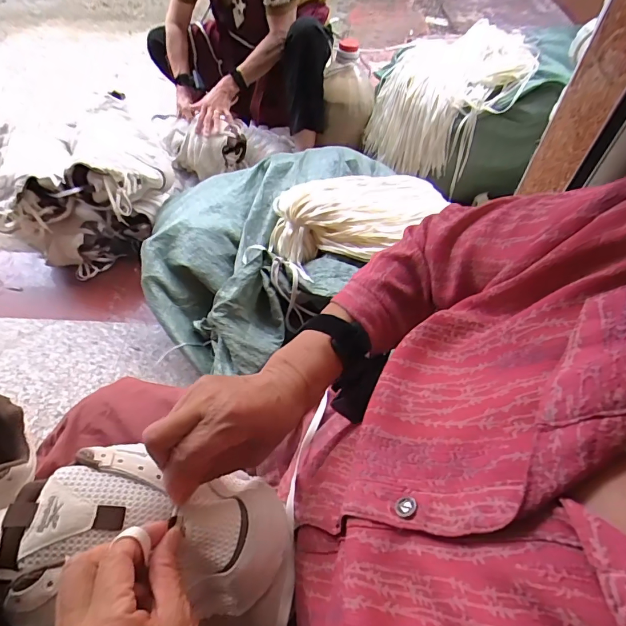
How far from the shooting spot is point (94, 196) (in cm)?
98.0

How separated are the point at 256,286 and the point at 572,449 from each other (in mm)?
686

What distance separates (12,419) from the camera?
0.37 m

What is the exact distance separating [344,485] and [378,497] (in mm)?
78

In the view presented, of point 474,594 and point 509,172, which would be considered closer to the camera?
point 474,594

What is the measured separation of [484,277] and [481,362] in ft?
0.32

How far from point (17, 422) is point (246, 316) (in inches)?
18.02

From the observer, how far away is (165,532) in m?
0.29

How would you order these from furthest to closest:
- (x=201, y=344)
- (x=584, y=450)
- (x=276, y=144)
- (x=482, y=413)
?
(x=276, y=144), (x=201, y=344), (x=482, y=413), (x=584, y=450)

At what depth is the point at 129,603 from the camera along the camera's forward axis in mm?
231

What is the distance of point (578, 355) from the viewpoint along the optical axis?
0.20 metres

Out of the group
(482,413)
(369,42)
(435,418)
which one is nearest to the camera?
(482,413)

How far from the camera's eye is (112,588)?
0.23 m

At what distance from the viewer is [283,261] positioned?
2.695 feet

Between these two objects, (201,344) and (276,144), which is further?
(276,144)

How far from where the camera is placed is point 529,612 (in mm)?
169

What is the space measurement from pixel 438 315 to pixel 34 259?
117.8cm

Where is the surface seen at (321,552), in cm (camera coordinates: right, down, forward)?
(0.6, 16.8, 29.1)

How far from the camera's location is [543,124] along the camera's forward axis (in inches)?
44.49

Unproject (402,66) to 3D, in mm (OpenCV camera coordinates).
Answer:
(269, -742, 1248)

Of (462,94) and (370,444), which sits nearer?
(370,444)

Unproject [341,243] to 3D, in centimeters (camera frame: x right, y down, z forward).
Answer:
(5.7, -13.7, 81.3)

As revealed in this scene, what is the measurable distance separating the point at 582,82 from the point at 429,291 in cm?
55.4
